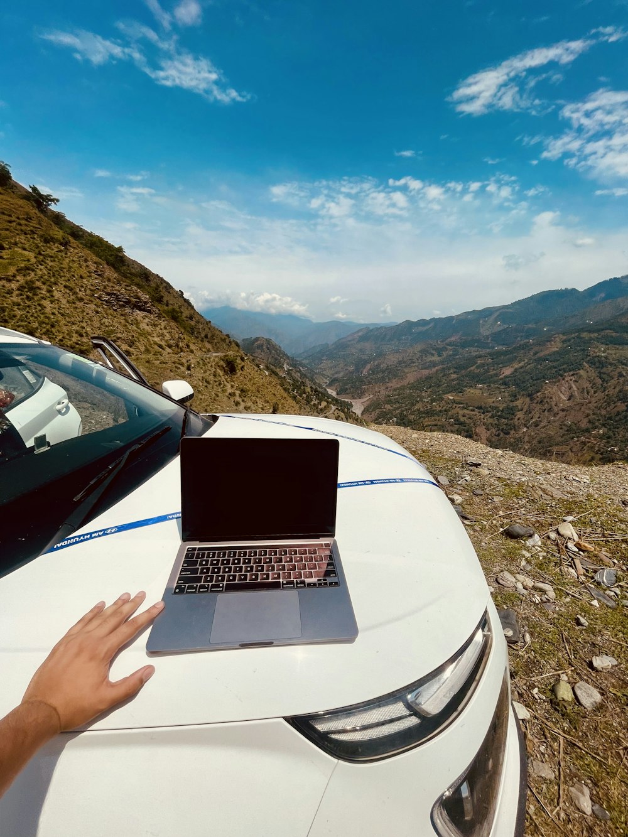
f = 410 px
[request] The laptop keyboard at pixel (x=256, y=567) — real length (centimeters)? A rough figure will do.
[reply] Best guess, 26 cm.
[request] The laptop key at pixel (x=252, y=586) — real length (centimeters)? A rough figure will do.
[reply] Best guess, 10 cm.
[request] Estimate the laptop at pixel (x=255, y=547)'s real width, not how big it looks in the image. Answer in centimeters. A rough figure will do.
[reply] Maybe 29 cm.
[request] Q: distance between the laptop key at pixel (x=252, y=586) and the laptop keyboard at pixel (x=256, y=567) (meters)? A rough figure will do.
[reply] It's about 0.04 m.
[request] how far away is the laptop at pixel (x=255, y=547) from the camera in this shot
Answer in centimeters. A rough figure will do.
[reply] That's 75 cm.
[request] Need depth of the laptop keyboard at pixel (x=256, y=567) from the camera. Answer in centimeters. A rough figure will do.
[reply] 71 cm from the camera.
